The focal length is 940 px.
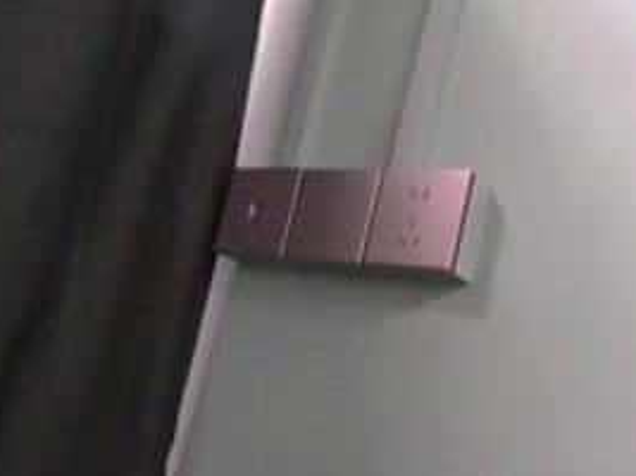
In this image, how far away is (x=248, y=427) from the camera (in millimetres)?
856

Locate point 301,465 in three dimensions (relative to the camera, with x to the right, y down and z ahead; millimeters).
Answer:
(-14, 200, 811)

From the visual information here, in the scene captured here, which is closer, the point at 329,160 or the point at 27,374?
the point at 27,374

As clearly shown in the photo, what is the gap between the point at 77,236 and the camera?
0.85 meters

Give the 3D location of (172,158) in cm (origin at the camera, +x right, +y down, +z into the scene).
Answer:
(-13.7, -7.4, 89.7)

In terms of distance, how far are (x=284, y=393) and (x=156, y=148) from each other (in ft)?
0.85

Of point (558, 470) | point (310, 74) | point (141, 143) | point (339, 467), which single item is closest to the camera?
point (558, 470)

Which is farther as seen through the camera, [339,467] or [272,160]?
[272,160]

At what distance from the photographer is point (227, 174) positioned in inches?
36.12

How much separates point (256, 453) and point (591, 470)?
1.016 ft

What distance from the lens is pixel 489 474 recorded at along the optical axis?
711mm

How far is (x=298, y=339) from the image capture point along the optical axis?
2.808 feet

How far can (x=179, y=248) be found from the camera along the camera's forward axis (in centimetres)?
88.7

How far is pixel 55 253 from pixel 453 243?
13.97 inches

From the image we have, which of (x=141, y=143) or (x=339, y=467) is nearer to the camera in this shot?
(x=339, y=467)

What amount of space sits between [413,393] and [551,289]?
142 mm

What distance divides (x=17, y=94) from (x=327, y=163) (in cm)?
28.5

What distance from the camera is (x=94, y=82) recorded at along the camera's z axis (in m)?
0.86

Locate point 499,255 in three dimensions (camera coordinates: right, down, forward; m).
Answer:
(0.148, 0.015, 0.766)

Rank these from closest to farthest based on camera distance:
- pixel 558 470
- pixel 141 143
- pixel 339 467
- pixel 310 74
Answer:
pixel 558 470
pixel 339 467
pixel 141 143
pixel 310 74

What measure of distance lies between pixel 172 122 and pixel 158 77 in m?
0.04

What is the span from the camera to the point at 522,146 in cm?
78.8

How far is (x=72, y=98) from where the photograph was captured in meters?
0.85
